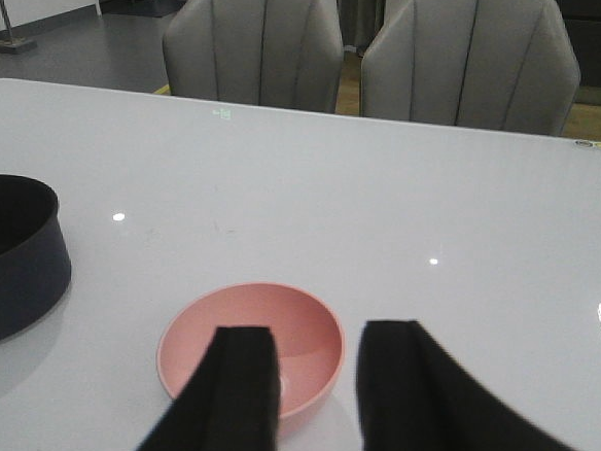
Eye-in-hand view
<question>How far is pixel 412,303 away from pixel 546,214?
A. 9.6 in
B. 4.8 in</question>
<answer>A.</answer>
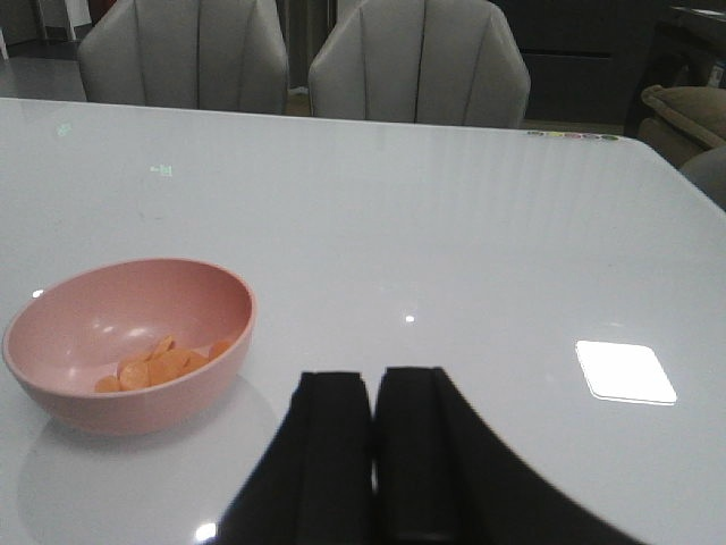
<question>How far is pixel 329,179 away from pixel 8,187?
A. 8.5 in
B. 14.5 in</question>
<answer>B.</answer>
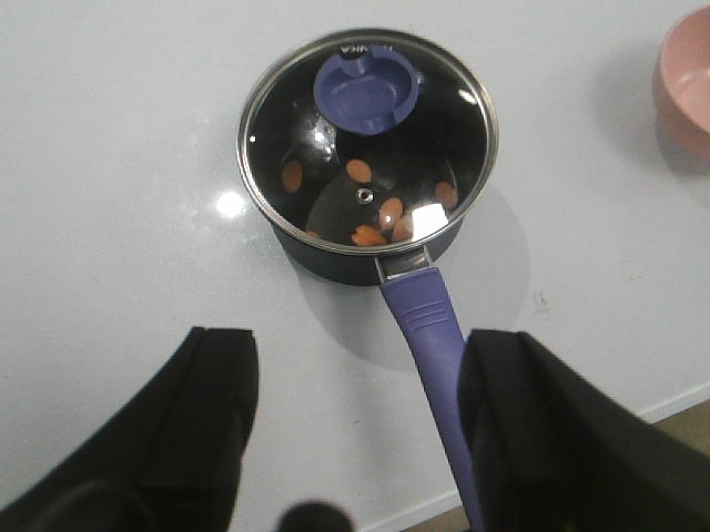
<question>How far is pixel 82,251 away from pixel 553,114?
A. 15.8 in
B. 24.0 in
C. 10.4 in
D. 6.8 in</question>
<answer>A.</answer>
